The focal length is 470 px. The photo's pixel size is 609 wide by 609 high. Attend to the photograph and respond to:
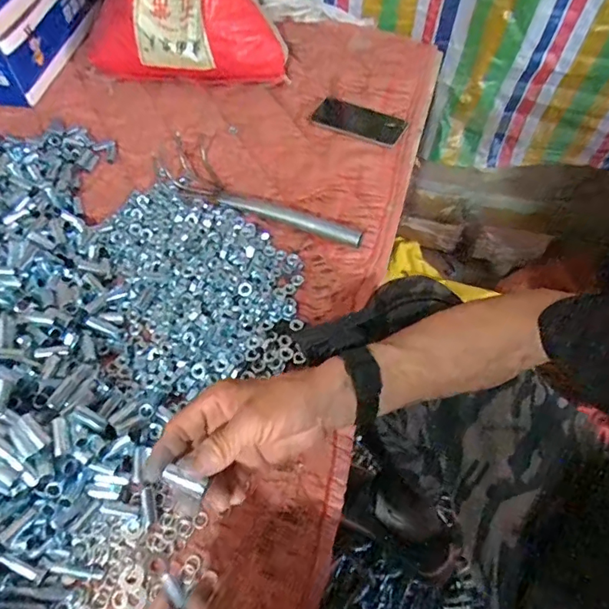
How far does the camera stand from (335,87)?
2.723 ft

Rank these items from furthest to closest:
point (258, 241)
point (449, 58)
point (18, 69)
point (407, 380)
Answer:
point (449, 58), point (18, 69), point (258, 241), point (407, 380)

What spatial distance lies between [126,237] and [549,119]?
894mm

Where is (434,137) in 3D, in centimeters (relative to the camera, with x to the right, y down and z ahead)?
(28.9, -37.0, 104.3)

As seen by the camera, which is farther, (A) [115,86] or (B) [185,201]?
(A) [115,86]

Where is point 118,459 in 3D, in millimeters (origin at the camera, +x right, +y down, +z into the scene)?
(-178, 149, 452)

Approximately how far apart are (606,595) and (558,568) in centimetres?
4.4

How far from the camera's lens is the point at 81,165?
0.679 metres

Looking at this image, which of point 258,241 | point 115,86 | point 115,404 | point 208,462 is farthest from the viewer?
point 115,86

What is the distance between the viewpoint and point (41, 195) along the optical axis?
0.624 metres

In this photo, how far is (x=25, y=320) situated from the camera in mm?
502

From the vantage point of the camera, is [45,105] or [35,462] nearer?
[35,462]

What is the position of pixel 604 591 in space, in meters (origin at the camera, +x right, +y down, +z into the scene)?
(0.293, 0.281, 0.460)

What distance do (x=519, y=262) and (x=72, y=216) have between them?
1.018 m

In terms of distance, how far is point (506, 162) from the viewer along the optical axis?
3.521ft

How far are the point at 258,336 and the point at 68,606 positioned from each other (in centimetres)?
30.0

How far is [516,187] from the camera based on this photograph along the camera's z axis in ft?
3.866

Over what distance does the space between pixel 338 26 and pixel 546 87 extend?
0.421 metres

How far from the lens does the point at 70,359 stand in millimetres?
511

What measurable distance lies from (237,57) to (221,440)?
653mm

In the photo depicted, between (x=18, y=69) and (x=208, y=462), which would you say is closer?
(x=208, y=462)

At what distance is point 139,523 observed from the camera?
17.19 inches

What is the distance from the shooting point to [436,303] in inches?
18.79
